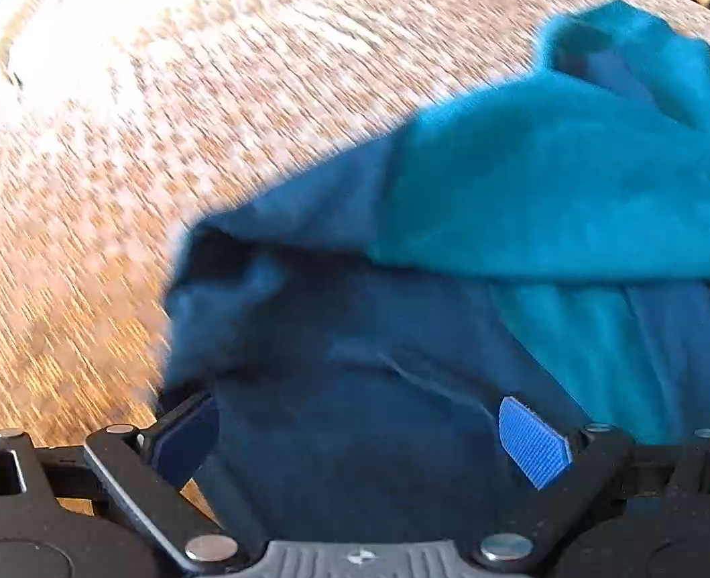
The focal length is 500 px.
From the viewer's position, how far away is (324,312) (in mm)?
199

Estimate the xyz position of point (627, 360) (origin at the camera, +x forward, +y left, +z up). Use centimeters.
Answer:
(17.7, -10.8, -2.9)

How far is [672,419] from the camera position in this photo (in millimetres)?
157

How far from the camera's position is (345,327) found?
19.5cm

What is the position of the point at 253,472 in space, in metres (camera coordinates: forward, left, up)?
(0.162, 0.035, -0.063)

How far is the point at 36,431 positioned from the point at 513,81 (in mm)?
296

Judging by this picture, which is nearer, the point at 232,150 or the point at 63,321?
the point at 63,321

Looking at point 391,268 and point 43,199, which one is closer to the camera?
point 391,268

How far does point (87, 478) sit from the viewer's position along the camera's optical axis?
3.54 inches

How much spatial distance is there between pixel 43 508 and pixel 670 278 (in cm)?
23.4

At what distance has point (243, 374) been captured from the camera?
0.183 meters

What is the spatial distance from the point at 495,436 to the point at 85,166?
281mm

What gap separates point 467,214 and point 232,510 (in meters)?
0.154

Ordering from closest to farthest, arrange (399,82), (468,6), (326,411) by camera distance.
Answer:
(326,411), (399,82), (468,6)

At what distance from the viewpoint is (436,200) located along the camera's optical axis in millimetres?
220

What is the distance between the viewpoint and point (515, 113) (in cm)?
24.0

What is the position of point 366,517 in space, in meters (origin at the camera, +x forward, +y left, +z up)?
(0.150, -0.003, -0.074)

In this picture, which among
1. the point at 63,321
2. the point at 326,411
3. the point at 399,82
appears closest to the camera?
the point at 326,411

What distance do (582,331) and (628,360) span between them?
0.023 metres

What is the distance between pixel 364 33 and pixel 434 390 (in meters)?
0.307

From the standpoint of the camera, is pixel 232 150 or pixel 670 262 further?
pixel 232 150

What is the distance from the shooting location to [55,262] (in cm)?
23.2

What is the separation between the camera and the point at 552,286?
0.656ft
